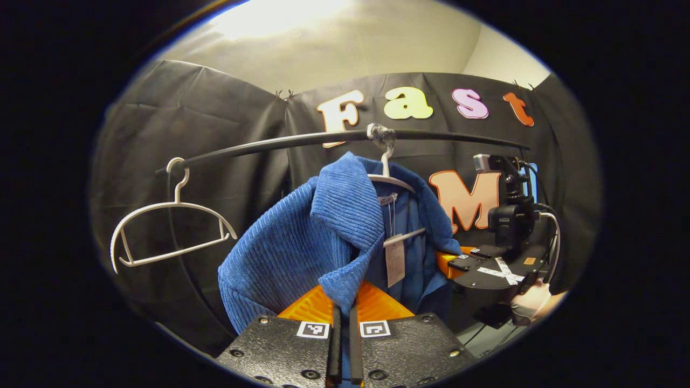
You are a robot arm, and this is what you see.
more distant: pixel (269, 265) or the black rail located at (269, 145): the black rail located at (269, 145)
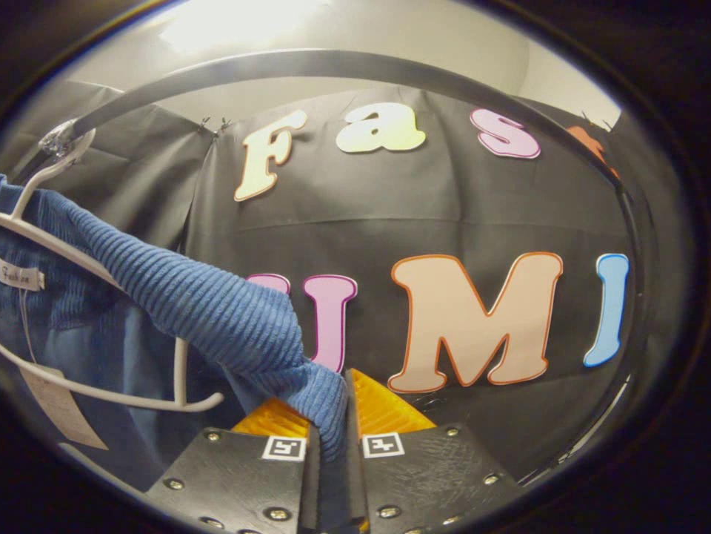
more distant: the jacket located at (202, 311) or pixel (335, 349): pixel (335, 349)
